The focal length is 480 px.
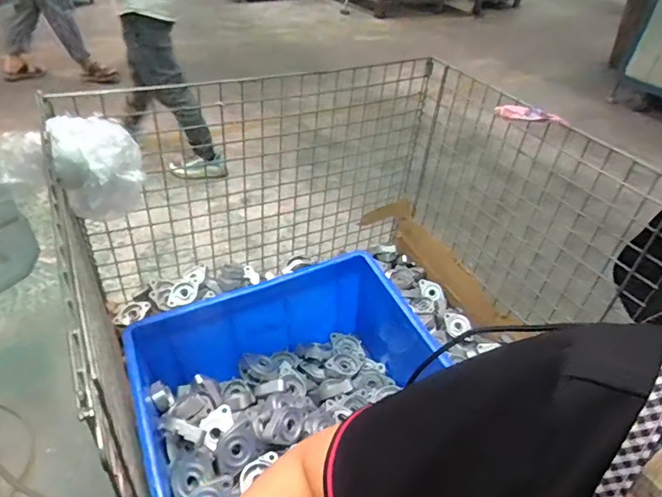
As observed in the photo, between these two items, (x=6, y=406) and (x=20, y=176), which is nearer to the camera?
(x=20, y=176)

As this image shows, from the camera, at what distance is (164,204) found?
1.187m

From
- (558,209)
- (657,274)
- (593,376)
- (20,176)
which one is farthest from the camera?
(558,209)

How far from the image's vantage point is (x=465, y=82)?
1.206m

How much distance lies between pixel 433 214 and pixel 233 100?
77.5 cm

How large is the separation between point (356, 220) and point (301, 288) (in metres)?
0.564

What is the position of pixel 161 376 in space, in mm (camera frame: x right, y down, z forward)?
(-385, 289, 1074)

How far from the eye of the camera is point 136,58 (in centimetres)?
192.8

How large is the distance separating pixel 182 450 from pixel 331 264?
1.575 ft

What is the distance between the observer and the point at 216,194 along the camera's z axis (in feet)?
4.045

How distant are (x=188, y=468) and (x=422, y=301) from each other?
90.4 cm

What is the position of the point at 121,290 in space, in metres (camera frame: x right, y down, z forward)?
(-0.566, 0.113, 1.279)

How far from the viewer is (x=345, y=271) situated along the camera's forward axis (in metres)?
1.099

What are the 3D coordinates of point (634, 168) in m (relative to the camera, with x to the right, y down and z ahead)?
(0.619, -0.164, 0.987)

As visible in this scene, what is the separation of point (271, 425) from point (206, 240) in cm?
61.0

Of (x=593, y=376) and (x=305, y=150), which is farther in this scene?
(x=305, y=150)

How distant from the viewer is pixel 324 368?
1120 mm

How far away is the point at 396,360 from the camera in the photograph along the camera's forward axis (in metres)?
1.133

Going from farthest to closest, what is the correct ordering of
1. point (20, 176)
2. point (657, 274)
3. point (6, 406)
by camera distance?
point (6, 406) → point (657, 274) → point (20, 176)

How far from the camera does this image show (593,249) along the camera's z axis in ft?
3.640

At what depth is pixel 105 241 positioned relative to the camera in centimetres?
117.4

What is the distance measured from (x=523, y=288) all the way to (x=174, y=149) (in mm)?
974

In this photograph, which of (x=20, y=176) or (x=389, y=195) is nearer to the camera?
(x=20, y=176)
